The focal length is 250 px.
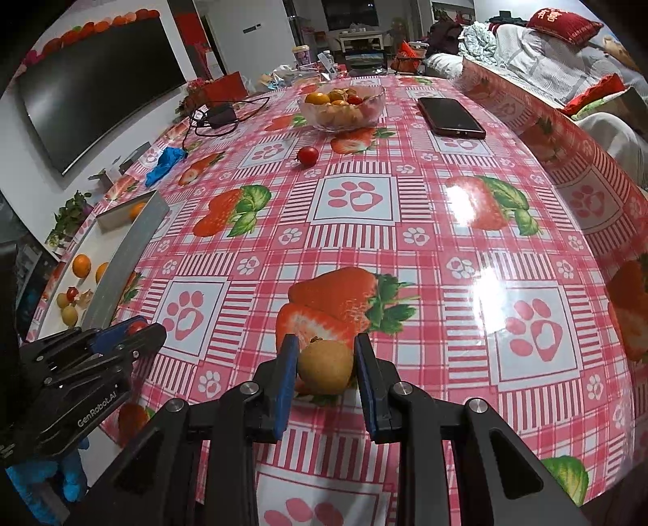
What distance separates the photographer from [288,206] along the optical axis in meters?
0.218

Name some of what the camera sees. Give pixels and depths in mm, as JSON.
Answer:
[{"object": "tablecloth", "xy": [425, 242], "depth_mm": 167}, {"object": "yellow-brown round fruit", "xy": [326, 366], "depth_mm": 101}]

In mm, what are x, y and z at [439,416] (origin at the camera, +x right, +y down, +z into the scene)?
(37, 46, 67)

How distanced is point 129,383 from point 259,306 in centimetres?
10.0

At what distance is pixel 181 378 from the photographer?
0.460ft

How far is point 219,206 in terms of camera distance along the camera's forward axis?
0.811ft

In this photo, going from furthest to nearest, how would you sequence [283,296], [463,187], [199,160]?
[199,160], [463,187], [283,296]

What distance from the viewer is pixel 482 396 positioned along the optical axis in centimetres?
10.2

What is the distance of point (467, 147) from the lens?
23.3 cm

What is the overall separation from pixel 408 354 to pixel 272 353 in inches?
3.07

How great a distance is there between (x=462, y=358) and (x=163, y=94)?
301.3 cm

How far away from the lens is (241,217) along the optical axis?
224 mm

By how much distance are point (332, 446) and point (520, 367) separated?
112 mm

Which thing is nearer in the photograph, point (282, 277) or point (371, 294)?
point (371, 294)

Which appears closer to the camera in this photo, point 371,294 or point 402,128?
point 371,294

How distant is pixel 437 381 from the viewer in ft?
0.374

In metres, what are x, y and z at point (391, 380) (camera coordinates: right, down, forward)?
(0.024, 0.038, 0.084)

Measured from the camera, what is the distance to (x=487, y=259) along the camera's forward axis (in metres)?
0.147
